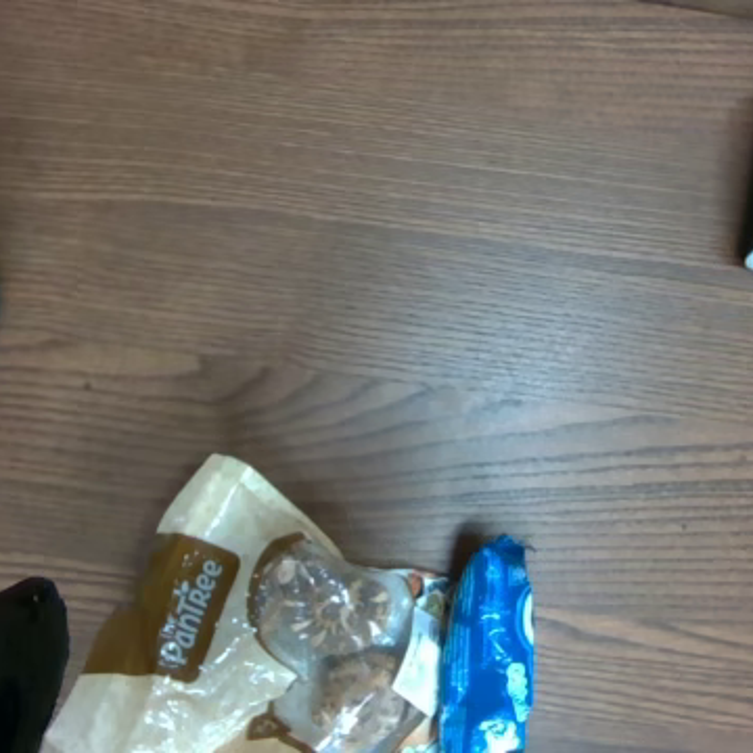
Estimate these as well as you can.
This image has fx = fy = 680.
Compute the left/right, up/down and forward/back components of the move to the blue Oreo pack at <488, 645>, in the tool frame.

right by 1.5 inches, down by 8.1 inches and forward by 7.2 inches

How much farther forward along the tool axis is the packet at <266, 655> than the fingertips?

around 7.1 inches

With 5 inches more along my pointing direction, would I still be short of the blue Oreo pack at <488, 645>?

yes

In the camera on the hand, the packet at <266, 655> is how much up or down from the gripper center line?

down by 8.3 inches

